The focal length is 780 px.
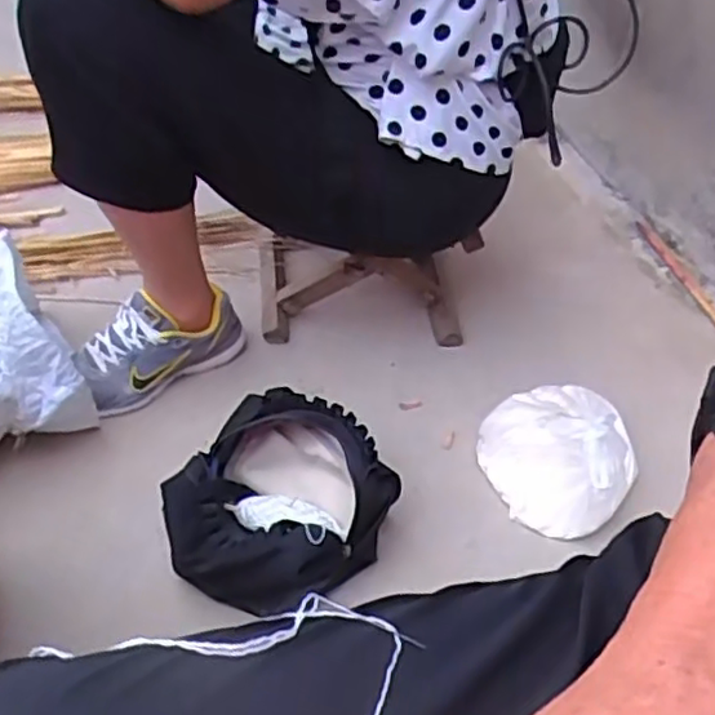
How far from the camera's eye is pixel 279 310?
1.090 m

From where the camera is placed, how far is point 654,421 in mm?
1103

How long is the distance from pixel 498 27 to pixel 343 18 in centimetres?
15.9

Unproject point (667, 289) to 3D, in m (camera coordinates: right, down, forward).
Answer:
(0.500, -0.109, 1.258)

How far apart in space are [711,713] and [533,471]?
27.54 inches

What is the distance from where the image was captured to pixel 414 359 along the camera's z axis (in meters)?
1.082

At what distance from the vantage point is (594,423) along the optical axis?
85.6cm

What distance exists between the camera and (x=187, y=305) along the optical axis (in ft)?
3.047

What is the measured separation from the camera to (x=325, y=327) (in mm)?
1101

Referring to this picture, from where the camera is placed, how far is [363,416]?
97.7cm

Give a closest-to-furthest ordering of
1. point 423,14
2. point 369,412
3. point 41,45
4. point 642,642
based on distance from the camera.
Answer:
point 642,642
point 41,45
point 423,14
point 369,412

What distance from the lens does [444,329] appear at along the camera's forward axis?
3.609 feet

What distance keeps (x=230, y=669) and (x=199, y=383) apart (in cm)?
75.3

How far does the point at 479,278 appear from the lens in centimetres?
119.4

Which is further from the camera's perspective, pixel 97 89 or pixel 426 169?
pixel 426 169

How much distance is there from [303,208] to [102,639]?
48.2cm

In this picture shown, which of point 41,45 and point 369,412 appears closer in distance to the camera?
point 41,45

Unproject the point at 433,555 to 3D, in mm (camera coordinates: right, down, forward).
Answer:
(83, 217, 853)

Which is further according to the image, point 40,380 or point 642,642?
point 40,380

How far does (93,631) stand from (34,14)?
0.566m

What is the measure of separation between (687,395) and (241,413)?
653mm

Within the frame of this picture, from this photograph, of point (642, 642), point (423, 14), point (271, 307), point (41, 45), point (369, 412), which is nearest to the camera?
point (642, 642)

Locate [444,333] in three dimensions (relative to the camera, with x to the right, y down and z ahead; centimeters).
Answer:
(12.2, -3.3, 109.7)
